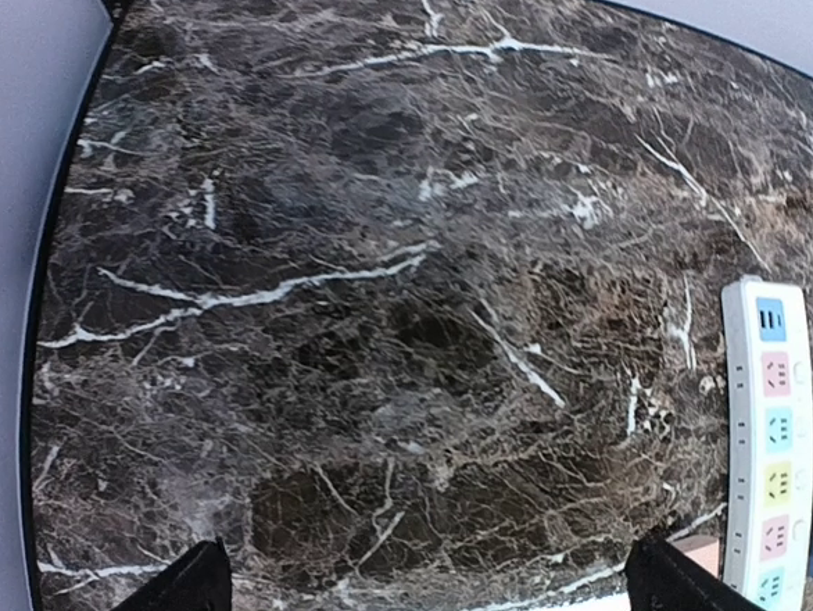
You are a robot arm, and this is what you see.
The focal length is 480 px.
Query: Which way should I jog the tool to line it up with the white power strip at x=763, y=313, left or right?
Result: right
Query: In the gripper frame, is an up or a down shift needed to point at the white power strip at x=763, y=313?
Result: down
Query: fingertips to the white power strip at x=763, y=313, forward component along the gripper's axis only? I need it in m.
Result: about 0.214 metres
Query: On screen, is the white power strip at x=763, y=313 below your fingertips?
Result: no
